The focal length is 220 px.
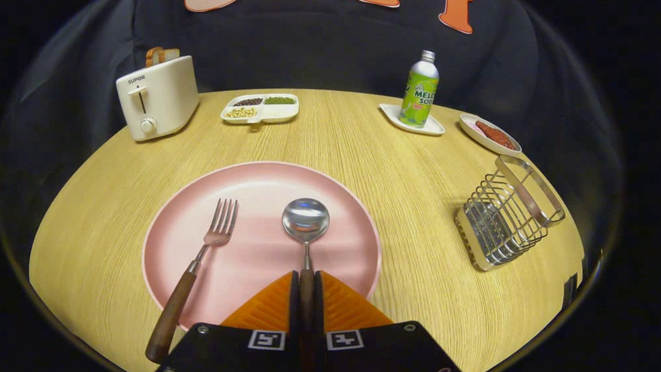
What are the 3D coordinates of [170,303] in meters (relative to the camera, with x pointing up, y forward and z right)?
(-0.090, 0.090, -0.102)

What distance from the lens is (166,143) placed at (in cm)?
30.2

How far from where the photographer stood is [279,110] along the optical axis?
0.390m

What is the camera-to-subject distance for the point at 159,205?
0.195m

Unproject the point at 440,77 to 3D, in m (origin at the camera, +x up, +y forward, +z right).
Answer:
(0.449, 0.617, 0.415)

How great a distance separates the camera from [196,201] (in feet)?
0.633

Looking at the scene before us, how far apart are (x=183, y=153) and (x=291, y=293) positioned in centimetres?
30.6

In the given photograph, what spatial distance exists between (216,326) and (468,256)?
0.771ft

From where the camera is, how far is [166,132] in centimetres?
30.5

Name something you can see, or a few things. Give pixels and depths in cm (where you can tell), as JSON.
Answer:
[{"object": "fork", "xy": [189, 276], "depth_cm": 11.8}, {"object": "pink plate", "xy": [269, 182], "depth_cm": 23.4}, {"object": "wire cutlery holder", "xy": [506, 215]}, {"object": "table", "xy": [407, 165], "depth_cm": 30.9}, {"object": "spoon", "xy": [305, 232], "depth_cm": 18.3}]

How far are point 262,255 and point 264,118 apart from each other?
28.7cm

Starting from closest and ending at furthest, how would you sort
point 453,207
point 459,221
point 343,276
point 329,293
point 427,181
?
point 329,293 < point 343,276 < point 459,221 < point 453,207 < point 427,181

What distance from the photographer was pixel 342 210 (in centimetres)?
21.1

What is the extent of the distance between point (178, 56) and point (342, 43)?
482 mm

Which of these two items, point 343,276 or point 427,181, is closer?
point 343,276

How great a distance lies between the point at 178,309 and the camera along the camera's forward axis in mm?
92

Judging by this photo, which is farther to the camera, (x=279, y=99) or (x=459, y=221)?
(x=279, y=99)

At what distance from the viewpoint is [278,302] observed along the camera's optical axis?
9.7 centimetres
